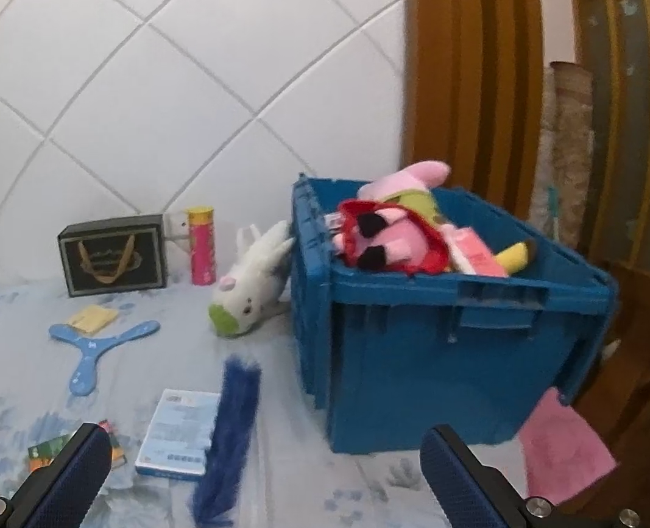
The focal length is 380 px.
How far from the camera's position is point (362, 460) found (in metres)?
0.486

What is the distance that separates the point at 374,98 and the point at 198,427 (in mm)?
988

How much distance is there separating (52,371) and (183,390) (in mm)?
286

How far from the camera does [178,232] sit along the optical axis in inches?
40.76

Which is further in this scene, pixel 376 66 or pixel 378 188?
pixel 376 66

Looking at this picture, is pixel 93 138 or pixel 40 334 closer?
pixel 40 334

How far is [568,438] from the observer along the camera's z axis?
86.2 centimetres

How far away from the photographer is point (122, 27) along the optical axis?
2.511ft

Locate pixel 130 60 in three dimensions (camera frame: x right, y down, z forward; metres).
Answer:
(-0.488, -0.570, 0.812)

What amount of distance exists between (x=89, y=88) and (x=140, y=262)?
51.7 centimetres

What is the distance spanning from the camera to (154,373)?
24.31 inches

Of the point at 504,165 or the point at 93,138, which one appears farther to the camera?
the point at 504,165

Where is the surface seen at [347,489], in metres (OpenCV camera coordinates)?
(0.039, 0.296, 0.438)

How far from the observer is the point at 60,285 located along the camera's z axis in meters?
0.909

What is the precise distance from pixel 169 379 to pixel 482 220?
0.694 meters

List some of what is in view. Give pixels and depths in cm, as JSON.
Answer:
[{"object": "white booklet", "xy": [180, 431], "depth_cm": 47.6}, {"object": "feather duster", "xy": [230, 449], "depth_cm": 46.1}, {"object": "crate", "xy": [445, 352], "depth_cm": 41.3}]

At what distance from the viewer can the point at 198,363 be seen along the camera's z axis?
661mm

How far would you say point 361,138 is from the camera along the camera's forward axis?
3.587ft
